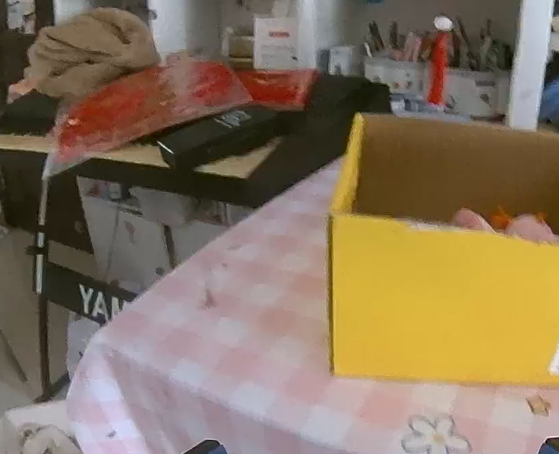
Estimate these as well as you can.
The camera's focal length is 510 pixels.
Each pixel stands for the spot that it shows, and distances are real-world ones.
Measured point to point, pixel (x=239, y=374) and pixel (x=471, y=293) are 6 inches apart.
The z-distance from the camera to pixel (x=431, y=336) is 12 inches.
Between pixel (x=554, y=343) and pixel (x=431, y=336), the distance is 3 inches.
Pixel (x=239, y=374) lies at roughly 13 inches from the camera.
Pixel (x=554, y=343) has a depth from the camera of 11 inches.
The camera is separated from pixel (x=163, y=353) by 14 inches.
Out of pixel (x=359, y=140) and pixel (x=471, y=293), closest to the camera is pixel (x=471, y=293).
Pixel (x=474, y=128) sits 17 inches from the camera.
